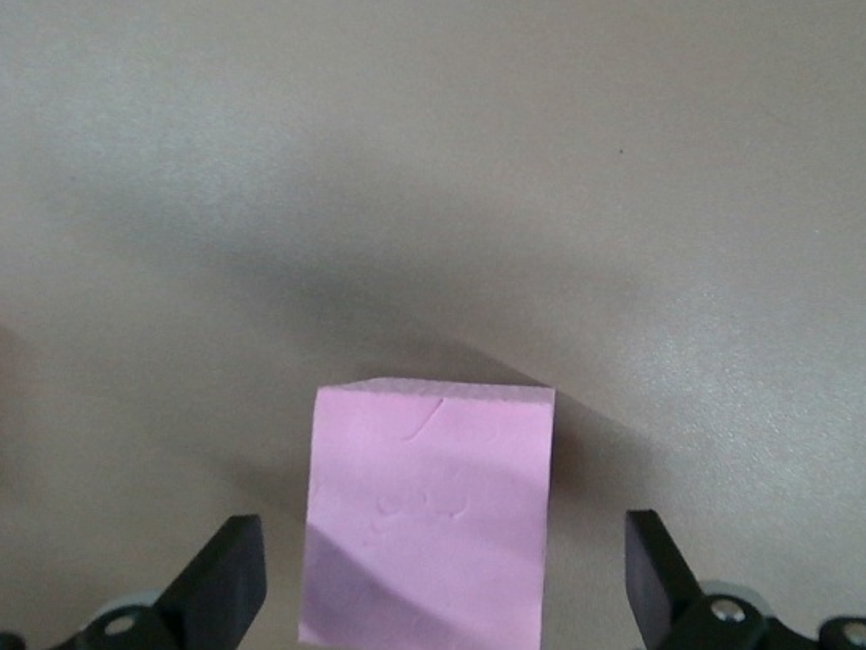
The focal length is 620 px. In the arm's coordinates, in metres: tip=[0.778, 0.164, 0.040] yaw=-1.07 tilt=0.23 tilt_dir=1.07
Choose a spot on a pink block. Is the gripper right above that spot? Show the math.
Pink block: at (425, 558)
Spot straight below the gripper: (445, 522)
Gap right in the image ≈ -0.003 m
Gap up in the image ≈ -0.006 m
Image right, in the arm's axes = (cos(yaw), sin(yaw)) = (cos(-1.07), sin(-1.07)) = (0.480, -0.877)
Image up, in the arm's axes = (-sin(yaw), cos(yaw)) = (0.877, 0.480)
Move = gap right · image right + gap up · image up = -0.003 · (0.480, -0.877) + (-0.006) · (0.877, 0.480) = (-0.007, 0.000) m
Target = tip + move = (0.778, 0.164) + (-0.007, 0.000) = (0.771, 0.164) m
Distance to move = √((-0.007)² + 0.000²) = 0.007 m
Lined up (within 0.02 m)? 0.007 < 0.02, so yes
